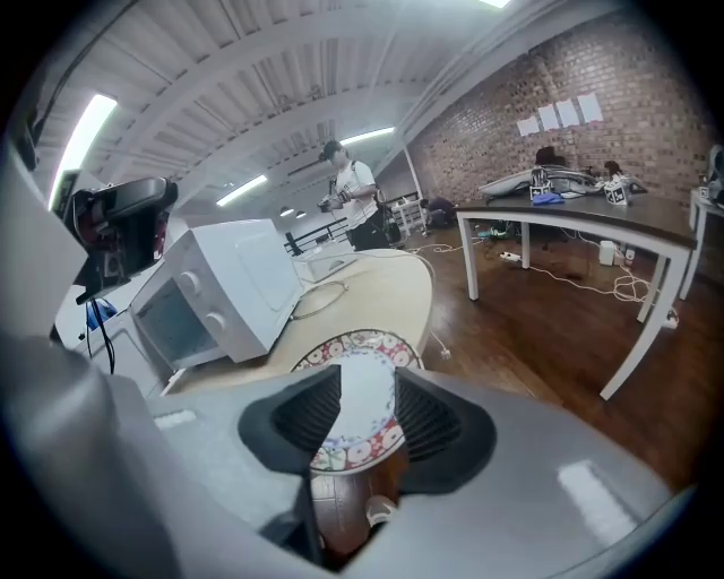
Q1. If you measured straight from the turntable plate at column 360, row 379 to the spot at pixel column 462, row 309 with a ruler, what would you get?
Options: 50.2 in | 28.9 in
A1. 50.2 in

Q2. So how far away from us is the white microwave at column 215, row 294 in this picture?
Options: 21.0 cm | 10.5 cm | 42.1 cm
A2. 21.0 cm

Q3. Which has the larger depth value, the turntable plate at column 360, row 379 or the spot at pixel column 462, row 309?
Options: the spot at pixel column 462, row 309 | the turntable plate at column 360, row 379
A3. the spot at pixel column 462, row 309

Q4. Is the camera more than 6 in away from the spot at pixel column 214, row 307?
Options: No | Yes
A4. Yes

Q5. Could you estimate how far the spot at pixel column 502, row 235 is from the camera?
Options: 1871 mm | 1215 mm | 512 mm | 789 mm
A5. 1871 mm

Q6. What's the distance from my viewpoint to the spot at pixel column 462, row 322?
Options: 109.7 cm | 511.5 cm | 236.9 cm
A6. 109.7 cm

